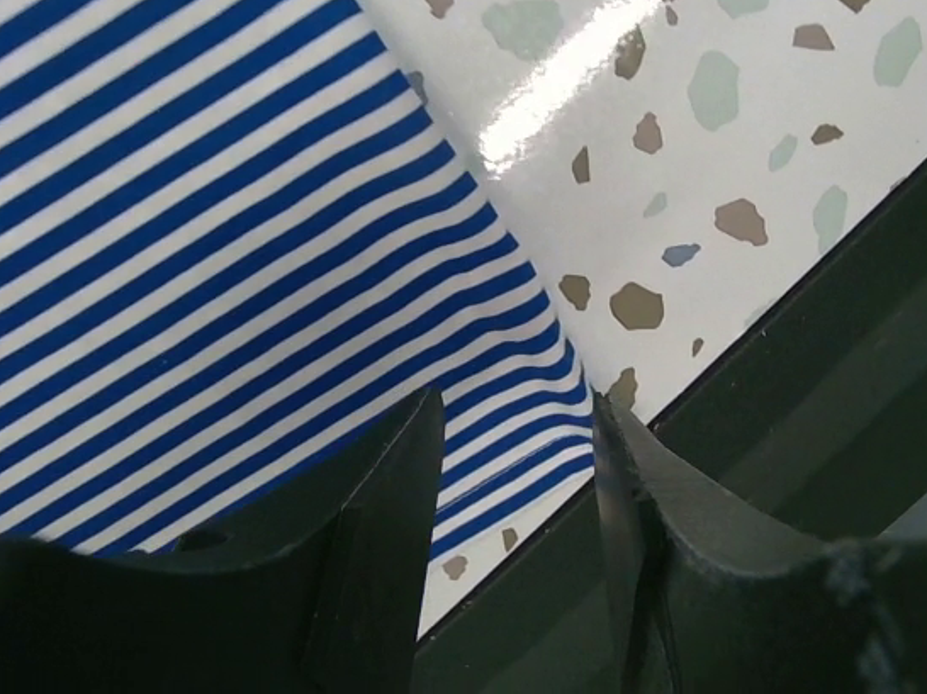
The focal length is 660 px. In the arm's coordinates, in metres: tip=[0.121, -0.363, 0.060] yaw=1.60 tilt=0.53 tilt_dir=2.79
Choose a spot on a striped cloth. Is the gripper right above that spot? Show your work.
Striped cloth: at (248, 245)
Spot straight below the gripper: (487, 320)
Offset right in the image ≈ -0.061 m
Offset up in the image ≈ 0.026 m
Image right, in the arm's axes = (cos(yaw), sin(yaw)) = (cos(1.60), sin(1.60)) = (-0.029, 1.000)
Image up, in the arm's axes = (-sin(yaw), cos(yaw)) = (-1.000, -0.029)
Move = offset right * image right + offset up * image up = -0.061 * (-0.029, 1.000) + 0.026 * (-1.000, -0.029) = (-0.024, -0.062) m
Goal = tip + move = (0.121, -0.363) + (-0.024, -0.062) = (0.097, -0.425) m
Distance to move = sqrt((-0.024)^2 + (-0.062)^2) = 0.066 m
Lined up (within 0.02 m)? 0.066 >= 0.02, so no
